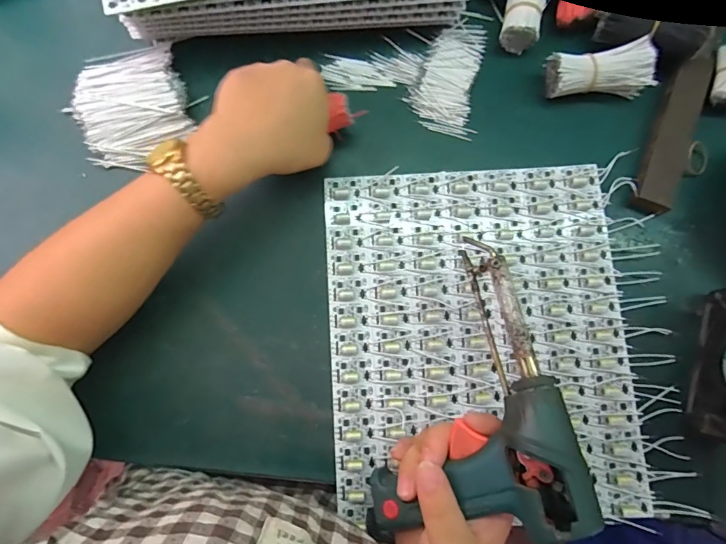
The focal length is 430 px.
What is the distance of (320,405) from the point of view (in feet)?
1.128

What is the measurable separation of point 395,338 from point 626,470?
208 millimetres

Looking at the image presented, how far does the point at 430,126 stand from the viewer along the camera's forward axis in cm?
38.9

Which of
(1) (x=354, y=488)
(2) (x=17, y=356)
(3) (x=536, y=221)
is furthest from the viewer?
(3) (x=536, y=221)

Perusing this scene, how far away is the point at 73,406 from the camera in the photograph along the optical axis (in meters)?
0.271

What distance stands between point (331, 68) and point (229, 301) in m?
0.232

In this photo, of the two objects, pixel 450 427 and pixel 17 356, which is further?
pixel 450 427

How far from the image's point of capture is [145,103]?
36.7cm

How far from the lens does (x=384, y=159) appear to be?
0.392 metres

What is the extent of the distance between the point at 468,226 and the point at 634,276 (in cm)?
14.8

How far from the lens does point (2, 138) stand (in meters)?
0.391

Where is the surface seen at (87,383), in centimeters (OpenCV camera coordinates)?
(-21.0, 8.5, 32.4)

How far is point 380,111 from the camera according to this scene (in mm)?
391

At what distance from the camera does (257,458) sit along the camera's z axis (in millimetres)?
339

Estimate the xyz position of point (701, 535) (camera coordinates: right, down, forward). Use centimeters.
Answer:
(48.7, 37.9, 61.1)

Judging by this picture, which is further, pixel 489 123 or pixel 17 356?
pixel 489 123

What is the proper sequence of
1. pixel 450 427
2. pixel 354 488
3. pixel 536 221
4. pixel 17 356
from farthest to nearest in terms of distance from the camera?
pixel 536 221, pixel 354 488, pixel 450 427, pixel 17 356

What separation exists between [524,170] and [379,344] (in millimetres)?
203

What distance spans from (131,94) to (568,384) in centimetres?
44.5

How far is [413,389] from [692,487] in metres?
0.230

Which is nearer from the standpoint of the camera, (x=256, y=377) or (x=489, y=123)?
(x=256, y=377)

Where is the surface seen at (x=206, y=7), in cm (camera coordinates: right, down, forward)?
(-12.7, -21.4, 34.4)

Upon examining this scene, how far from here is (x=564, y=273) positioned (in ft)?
1.195
